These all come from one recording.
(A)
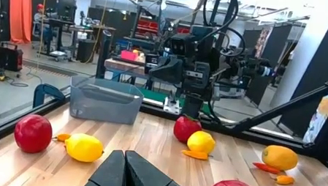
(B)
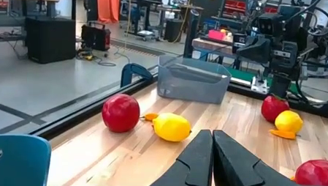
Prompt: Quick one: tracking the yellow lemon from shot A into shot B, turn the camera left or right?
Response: Right.

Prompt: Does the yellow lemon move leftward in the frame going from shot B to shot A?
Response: Yes.

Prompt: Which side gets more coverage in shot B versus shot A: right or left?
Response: Left.

